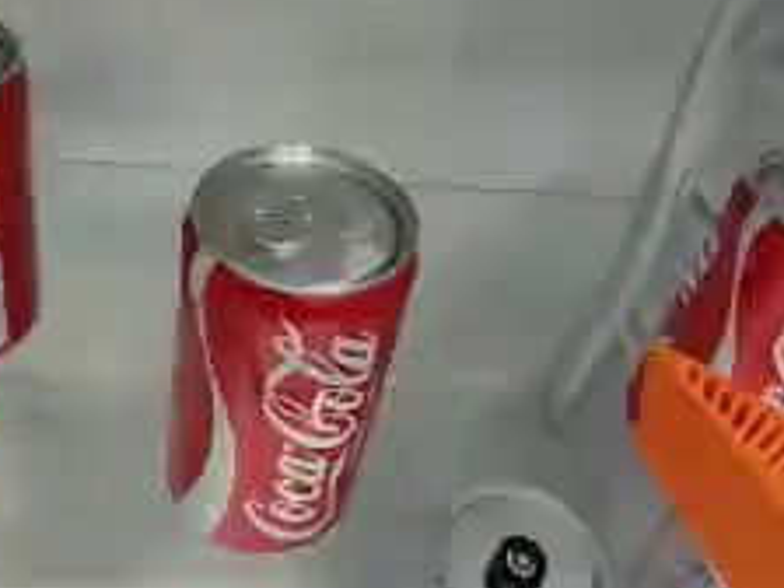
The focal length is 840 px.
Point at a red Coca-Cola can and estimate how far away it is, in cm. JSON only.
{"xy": [295, 229], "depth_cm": 19.3}
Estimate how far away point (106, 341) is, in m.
0.428
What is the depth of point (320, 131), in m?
0.395
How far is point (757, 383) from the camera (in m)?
0.242
